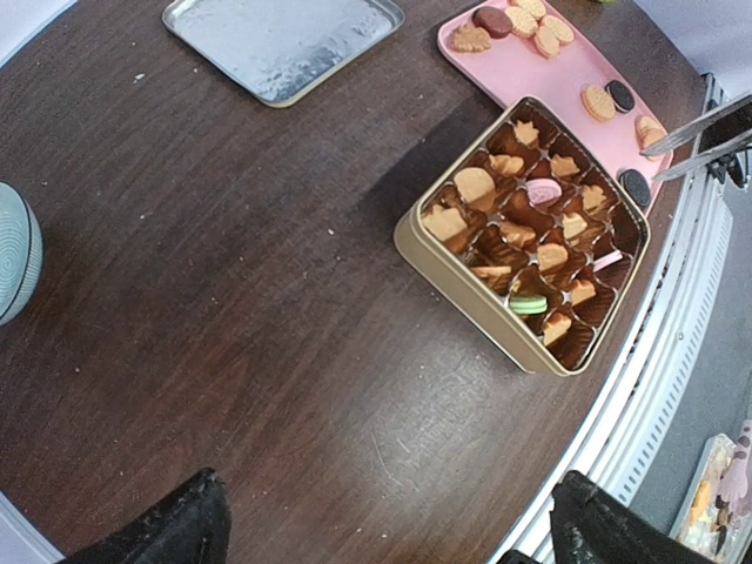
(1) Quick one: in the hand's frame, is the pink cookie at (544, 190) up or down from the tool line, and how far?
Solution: 3.9cm up
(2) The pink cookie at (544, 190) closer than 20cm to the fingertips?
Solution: No
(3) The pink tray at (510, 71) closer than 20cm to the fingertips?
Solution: No
